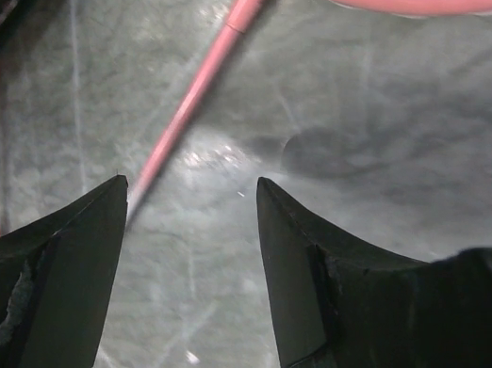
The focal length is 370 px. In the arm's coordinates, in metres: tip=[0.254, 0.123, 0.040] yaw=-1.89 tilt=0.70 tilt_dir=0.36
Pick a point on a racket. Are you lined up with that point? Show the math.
Racket: pixel (202, 86)
Spot straight below the gripper: (224, 159)
Gap right in the image ~ -0.005 m
Gap up in the image ~ 0.036 m
Image right, in the arm's axes = (cos(yaw), sin(yaw)) = (cos(-1.89), sin(-1.89)) = (-0.314, -0.949)
Image up, in the arm's axes = (-sin(yaw), cos(yaw)) = (0.949, -0.314)
Move = gap right * image right + gap up * image up = -0.005 * (-0.314, -0.949) + 0.036 * (0.949, -0.314) = (0.036, -0.007) m
Target = tip + move = (0.254, 0.123) + (0.036, -0.007) = (0.290, 0.116) m
Length of the move = sqrt(0.036**2 + (-0.007)**2) = 0.037 m
Lined up (within 0.02 m)? 0.037 >= 0.02, so no
